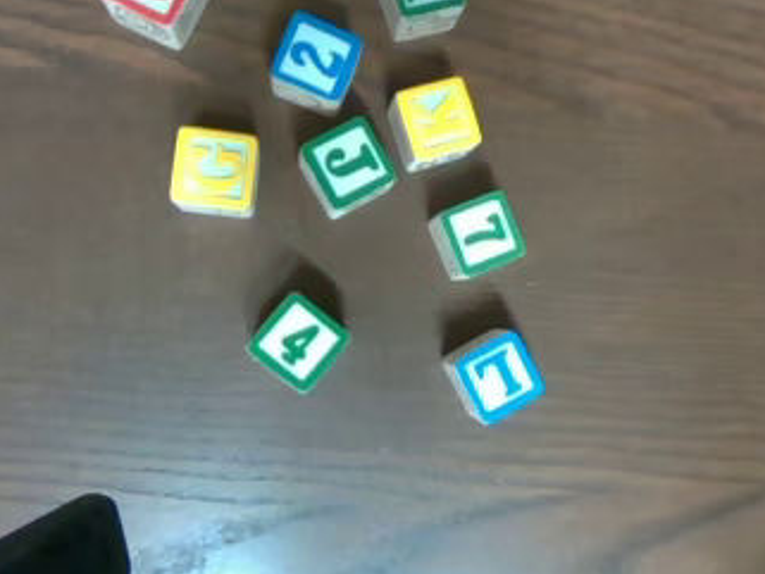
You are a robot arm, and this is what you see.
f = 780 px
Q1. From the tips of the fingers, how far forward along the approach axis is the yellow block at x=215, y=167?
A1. 21.7 centimetres.

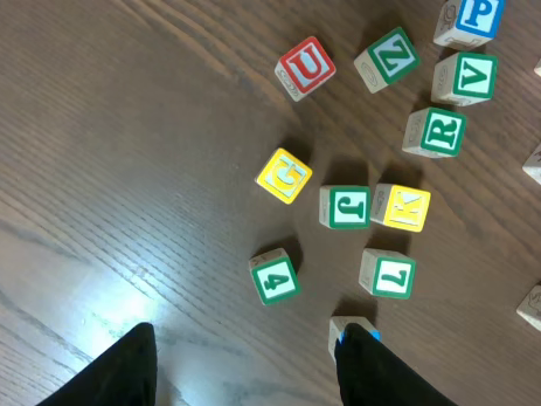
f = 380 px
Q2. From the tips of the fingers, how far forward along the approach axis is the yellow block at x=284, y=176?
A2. 18.1 centimetres.

